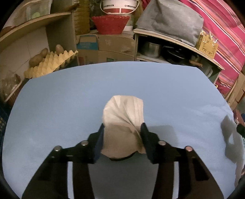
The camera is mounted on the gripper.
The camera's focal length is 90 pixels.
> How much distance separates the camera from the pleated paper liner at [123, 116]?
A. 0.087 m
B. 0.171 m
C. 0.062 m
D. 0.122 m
D
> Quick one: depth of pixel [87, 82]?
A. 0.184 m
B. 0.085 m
A
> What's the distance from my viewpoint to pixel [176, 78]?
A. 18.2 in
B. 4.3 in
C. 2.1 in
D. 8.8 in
D
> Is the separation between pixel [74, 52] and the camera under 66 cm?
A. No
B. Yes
B
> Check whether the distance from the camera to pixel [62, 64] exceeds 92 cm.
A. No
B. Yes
A
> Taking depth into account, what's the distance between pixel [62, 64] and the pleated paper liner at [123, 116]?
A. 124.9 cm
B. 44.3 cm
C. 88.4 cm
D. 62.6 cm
B
